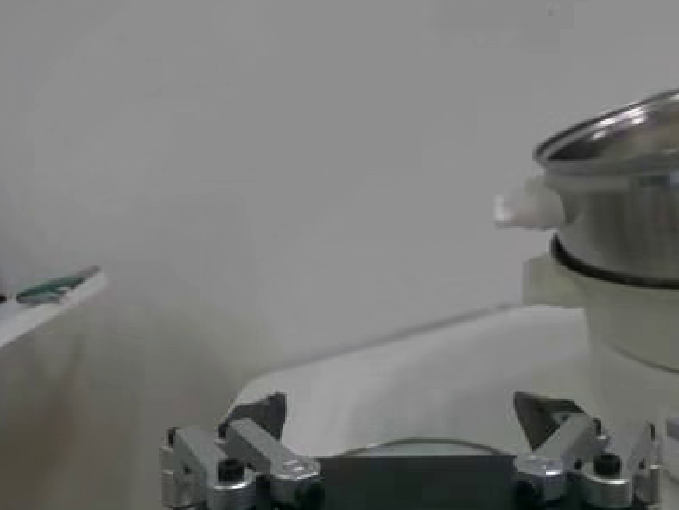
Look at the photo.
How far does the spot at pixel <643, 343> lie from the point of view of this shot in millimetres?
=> 323 mm.
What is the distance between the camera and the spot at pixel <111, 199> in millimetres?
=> 766 mm.
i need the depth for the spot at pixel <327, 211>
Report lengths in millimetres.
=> 721 mm.
